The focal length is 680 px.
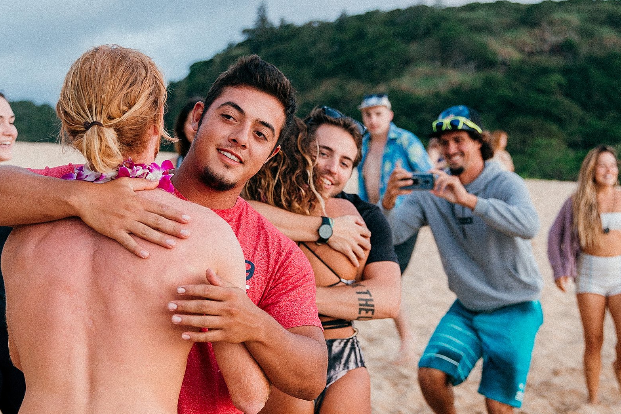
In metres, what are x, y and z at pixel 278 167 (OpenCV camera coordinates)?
(-0.12, -0.15, 2.63)

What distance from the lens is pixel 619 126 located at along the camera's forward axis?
41.9 m

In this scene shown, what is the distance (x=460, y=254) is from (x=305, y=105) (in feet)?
163

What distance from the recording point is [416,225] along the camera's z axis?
4.43 metres

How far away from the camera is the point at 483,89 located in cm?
4637

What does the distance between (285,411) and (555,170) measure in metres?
32.6

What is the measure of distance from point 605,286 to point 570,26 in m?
56.2

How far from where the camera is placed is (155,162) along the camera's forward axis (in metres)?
1.59

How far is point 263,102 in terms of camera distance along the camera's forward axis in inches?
79.2

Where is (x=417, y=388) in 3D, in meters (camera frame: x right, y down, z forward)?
(0.91, 1.54, 5.77)

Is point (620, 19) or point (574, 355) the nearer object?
point (574, 355)

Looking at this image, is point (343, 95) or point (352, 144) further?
point (343, 95)

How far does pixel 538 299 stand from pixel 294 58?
57.9m

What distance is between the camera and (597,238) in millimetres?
5763

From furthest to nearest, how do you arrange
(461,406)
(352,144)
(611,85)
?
(611,85) → (461,406) → (352,144)

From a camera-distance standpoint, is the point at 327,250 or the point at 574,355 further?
the point at 574,355

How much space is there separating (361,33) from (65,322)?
6218 centimetres

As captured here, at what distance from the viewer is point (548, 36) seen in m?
55.8

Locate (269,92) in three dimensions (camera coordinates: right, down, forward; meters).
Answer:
(-0.12, -0.34, 2.03)

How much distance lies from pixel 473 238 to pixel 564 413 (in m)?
2.13

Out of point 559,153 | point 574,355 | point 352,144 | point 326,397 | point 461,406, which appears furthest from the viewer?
point 559,153

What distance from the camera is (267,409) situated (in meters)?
2.20

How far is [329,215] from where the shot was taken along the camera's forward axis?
8.74 feet
